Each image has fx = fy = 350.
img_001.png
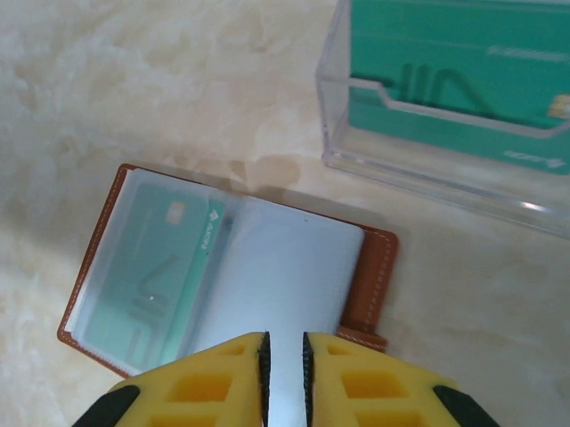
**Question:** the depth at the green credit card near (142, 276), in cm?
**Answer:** 17.0 cm

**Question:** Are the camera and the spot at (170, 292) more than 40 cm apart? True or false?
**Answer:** False

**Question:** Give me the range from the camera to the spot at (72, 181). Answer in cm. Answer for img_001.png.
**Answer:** 22.0 cm

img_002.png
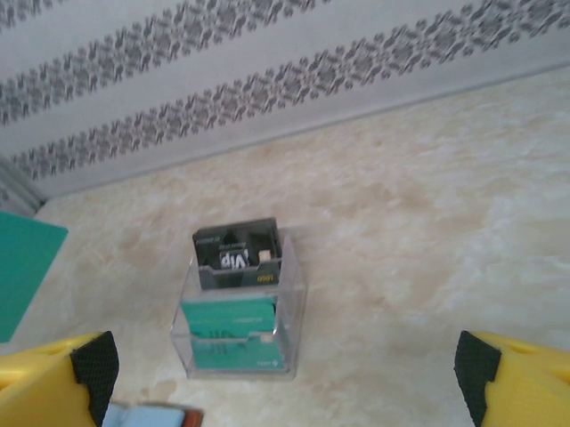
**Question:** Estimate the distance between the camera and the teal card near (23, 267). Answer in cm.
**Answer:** 19.1 cm

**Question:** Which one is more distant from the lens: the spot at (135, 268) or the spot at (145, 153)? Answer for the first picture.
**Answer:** The spot at (145, 153)

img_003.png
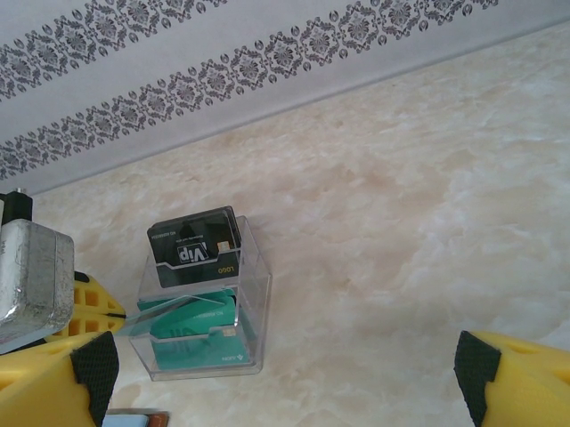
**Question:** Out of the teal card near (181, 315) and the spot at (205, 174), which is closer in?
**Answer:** The teal card near (181, 315)

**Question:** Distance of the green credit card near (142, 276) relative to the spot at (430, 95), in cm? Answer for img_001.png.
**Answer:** 15.0 cm

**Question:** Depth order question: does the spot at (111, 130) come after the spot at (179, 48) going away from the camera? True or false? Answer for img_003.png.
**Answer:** True

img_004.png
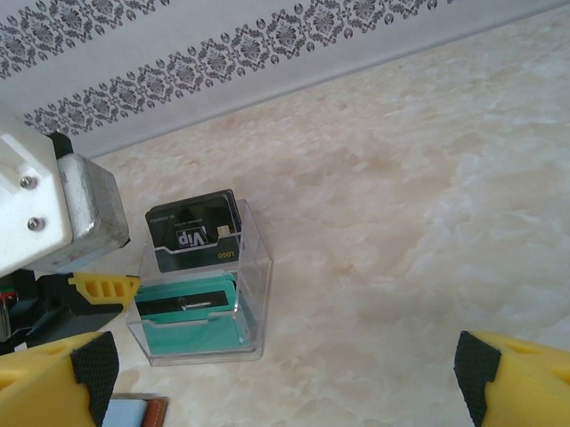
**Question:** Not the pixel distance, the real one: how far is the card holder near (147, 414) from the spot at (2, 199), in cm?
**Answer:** 19.7 cm

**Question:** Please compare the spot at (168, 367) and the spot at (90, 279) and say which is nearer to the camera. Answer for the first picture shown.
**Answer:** The spot at (168, 367)

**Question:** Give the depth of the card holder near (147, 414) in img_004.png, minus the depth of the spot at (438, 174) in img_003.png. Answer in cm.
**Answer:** -8.7 cm

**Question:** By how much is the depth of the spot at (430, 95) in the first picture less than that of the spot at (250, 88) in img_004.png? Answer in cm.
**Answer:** 45.9 cm

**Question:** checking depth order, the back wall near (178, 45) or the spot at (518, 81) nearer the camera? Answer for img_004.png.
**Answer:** The spot at (518, 81)

